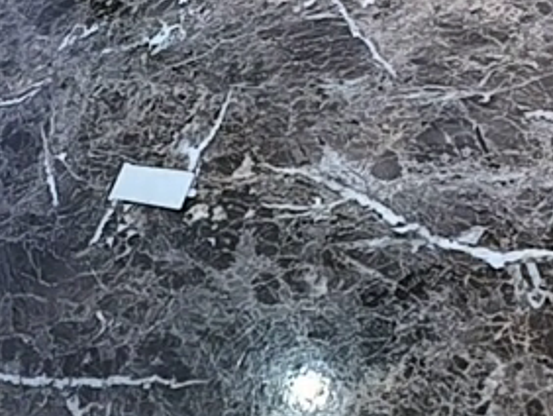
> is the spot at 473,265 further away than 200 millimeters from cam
Yes
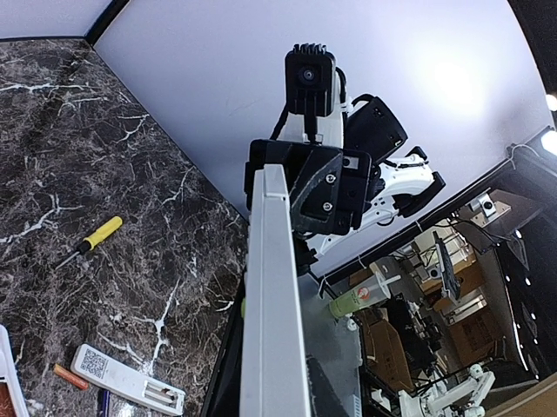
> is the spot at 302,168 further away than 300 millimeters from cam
No
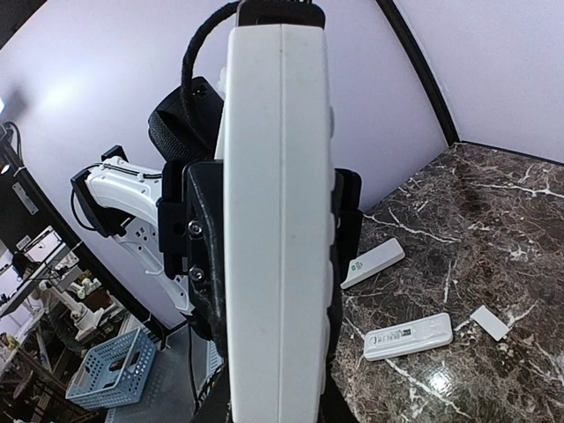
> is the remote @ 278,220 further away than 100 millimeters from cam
No
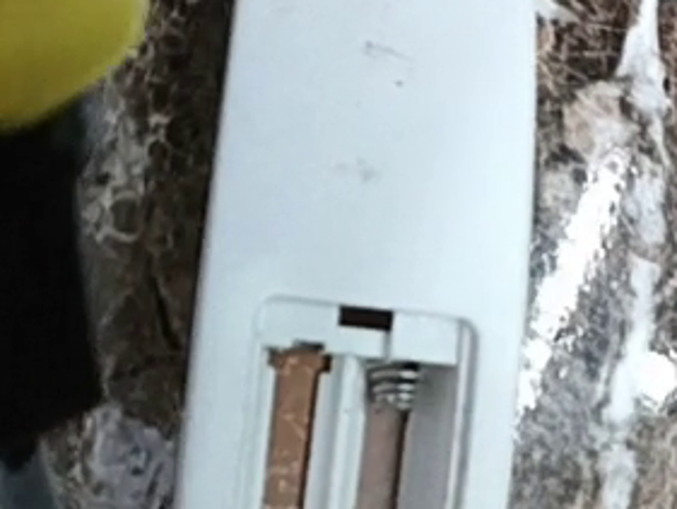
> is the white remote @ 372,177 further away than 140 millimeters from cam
No
